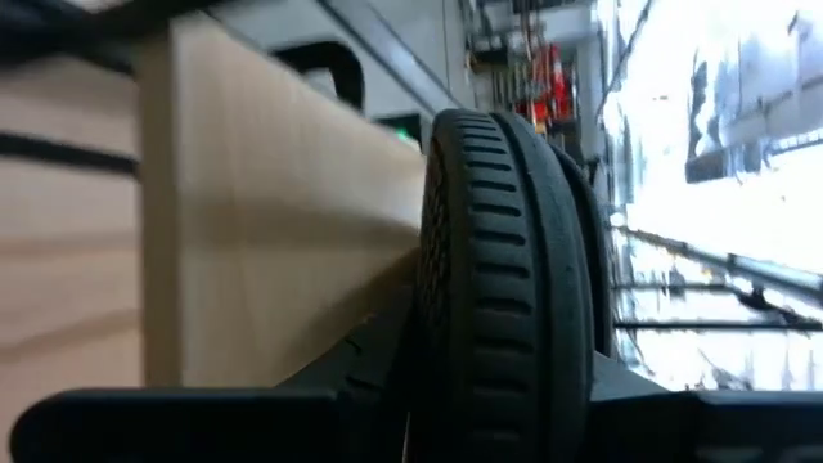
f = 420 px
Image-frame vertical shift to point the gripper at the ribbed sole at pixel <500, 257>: up
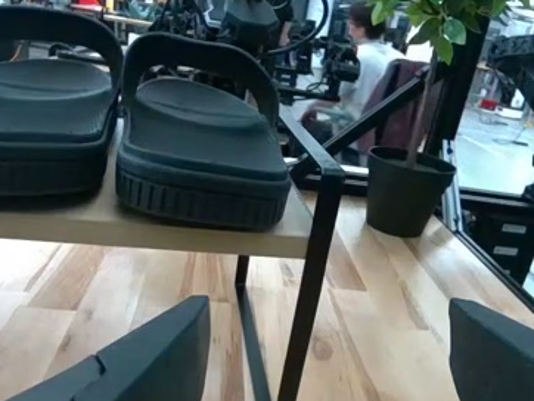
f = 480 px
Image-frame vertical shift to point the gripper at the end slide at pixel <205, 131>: up
